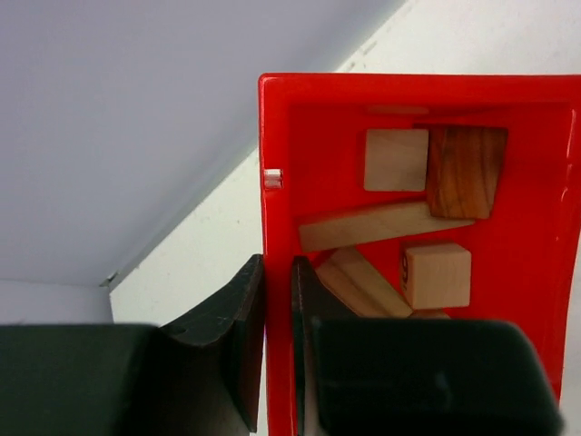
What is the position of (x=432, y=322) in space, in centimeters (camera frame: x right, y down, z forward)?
(1.3, 1.0, 3.4)

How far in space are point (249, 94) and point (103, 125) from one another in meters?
0.178

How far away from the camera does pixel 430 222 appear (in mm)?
170

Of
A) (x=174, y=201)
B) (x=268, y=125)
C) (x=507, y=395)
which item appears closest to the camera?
(x=507, y=395)

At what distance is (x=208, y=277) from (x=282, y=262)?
37.8 cm

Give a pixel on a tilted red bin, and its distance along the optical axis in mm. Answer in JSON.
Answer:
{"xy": [277, 209], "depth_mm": 120}

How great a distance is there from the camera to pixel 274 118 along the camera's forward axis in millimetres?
114

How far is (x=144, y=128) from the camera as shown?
0.435m

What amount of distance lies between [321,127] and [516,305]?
12.0cm

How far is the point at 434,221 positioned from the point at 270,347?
9.8 cm

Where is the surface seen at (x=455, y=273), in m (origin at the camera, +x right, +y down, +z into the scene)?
(0.077, 0.026, 0.171)

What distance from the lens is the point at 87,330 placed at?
33mm

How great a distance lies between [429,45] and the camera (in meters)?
0.357

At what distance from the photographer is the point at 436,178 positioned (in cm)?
15.9

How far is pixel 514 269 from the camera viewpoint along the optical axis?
0.157 m

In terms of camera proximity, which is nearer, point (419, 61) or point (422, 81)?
point (422, 81)

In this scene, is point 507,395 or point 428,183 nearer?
point 507,395

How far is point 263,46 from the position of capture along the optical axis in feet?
1.322
